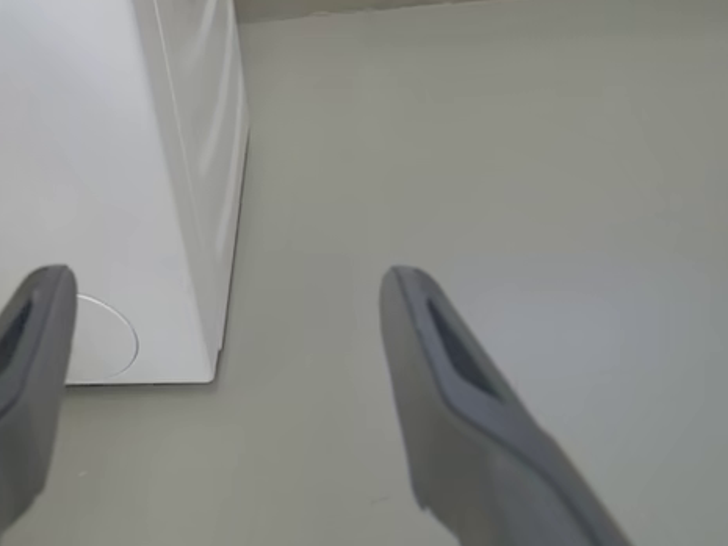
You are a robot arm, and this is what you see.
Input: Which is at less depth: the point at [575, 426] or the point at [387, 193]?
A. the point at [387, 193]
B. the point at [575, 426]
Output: B.
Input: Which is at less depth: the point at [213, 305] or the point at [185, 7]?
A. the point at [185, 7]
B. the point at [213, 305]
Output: A.
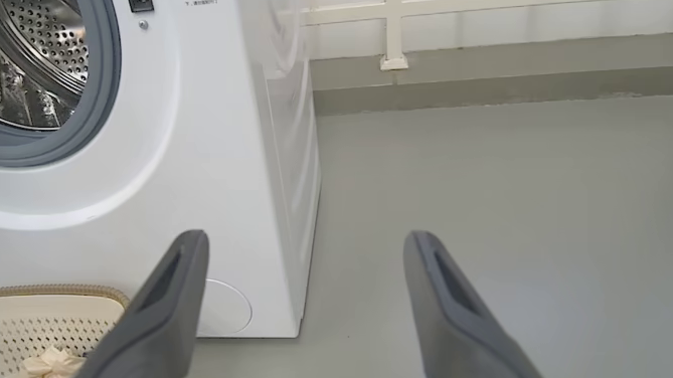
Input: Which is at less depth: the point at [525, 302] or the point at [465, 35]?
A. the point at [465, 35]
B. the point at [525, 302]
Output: B.
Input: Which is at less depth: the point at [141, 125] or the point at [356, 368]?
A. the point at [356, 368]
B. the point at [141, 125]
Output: B.
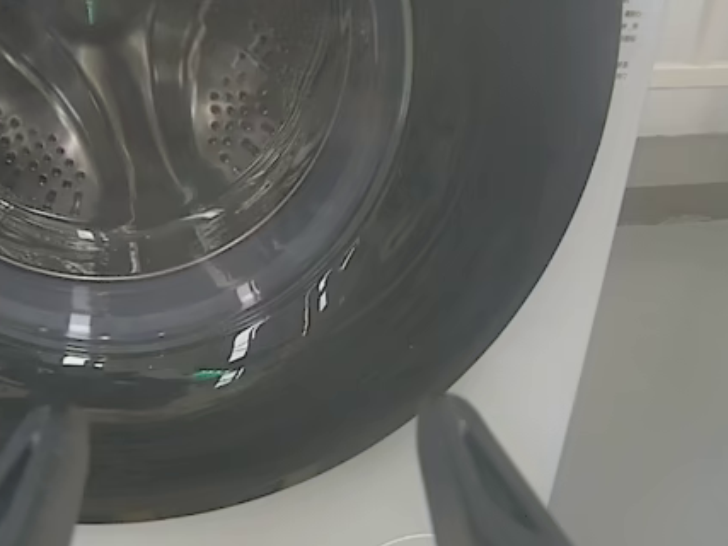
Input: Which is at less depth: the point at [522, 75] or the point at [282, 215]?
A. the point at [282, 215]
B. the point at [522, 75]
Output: B.
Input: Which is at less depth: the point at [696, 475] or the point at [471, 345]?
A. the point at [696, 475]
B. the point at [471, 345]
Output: B.
